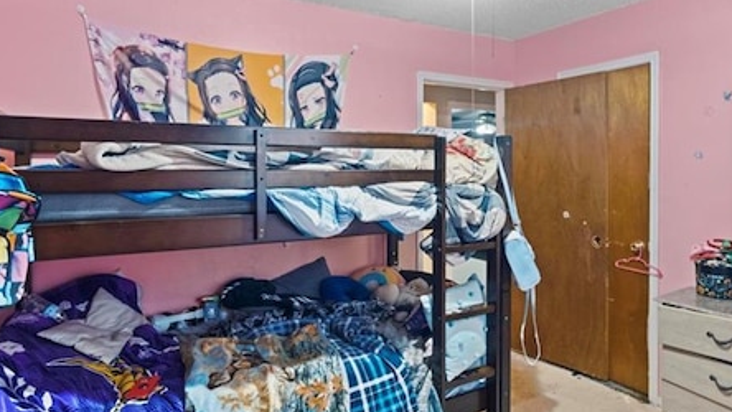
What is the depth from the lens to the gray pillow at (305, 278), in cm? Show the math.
Edges: (277, 292), (329, 267)
Actual size across the view ≈ 31.6 cm
Size in the image = √((329 - 277)² + (292 - 267)²) = 58 px
Focal length ≈ 520 px
Depth = focal length × actual size / size in the image = 520 × 31.6 / 58 = 283.3 cm
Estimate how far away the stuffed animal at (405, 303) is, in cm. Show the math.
Edges: (389, 315), (425, 281)
Actual size across the view ≈ 24.3 cm
Size in the image = √((425 - 389)² + (315 - 281)²) = 50 px
Depth = focal length × actual size / size in the image = 520 × 24.3 / 50 = 252.7 cm
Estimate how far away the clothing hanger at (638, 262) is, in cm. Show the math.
Edges: (614, 262), (663, 274)
Actual size across the view ≈ 30.4 cm
Size in the image = √((663 - 614)² + (274 - 262)²) = 50 px
Depth = focal length × actual size / size in the image = 520 × 30.4 / 50 = 316.2 cm
